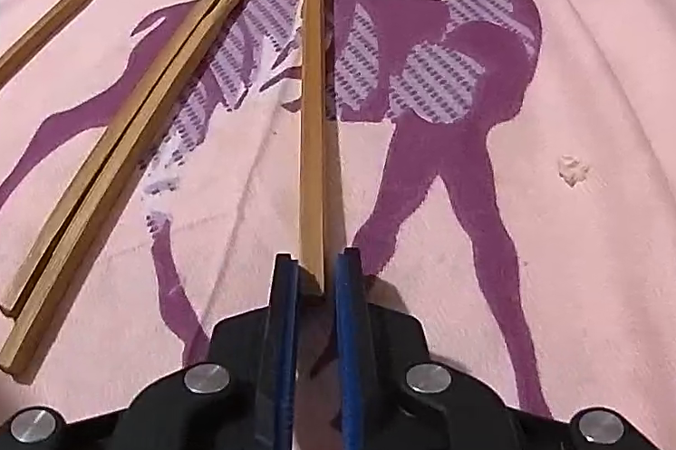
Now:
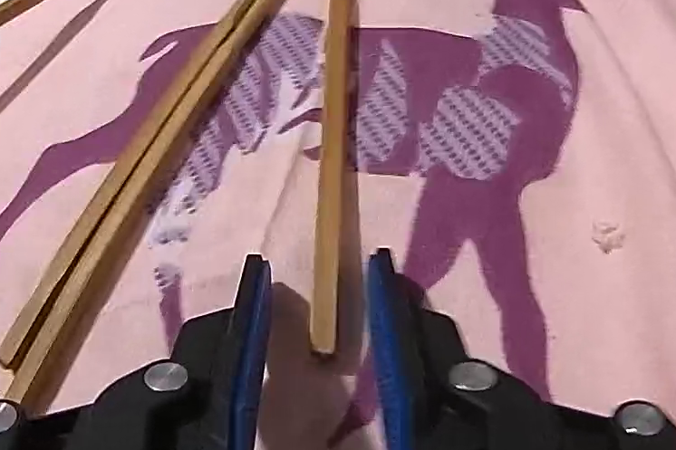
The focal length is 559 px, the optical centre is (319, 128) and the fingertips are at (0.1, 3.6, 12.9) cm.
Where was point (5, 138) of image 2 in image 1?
[5, 114]
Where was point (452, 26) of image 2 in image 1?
out of view
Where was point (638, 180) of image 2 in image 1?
[601, 121]
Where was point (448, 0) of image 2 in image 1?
out of view
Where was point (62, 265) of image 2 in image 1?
[58, 220]
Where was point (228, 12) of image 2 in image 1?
out of view
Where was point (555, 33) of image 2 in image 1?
out of view
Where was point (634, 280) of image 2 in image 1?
[601, 210]
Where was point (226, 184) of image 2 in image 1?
[211, 138]
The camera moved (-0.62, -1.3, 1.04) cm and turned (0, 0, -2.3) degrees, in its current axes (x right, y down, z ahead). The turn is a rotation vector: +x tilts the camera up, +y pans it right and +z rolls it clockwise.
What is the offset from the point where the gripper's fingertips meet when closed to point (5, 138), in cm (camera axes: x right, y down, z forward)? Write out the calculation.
Same point in image 1: (5, 114)
Lens distortion: too large to triangulate
Estimated depth ≈ 16.6 cm
Right of the camera ≈ -10.5 cm
Down from the camera ≈ 0.3 cm
From the fingertips = (right, down, depth) − fingertips = (-10.5, 0.3, 16.6) − (0.1, 3.6, 12.9) = (-10.6, -3.3, 3.7) cm
If I closed now, would that point be between the fingertips? no
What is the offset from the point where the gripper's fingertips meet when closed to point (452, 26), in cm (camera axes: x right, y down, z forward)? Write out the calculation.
Same point in image 1: out of view, so can't triangulate
Estimated depth ≈ 17.5 cm
Right of the camera ≈ 4.3 cm
Down from the camera ≈ -3.3 cm
From the fingertips = (right, down, depth) − fingertips = (4.3, -3.3, 17.5) − (0.1, 3.6, 12.9) = (4.2, -6.9, 4.6) cm
If I closed now, would that point be between the fingertips? no
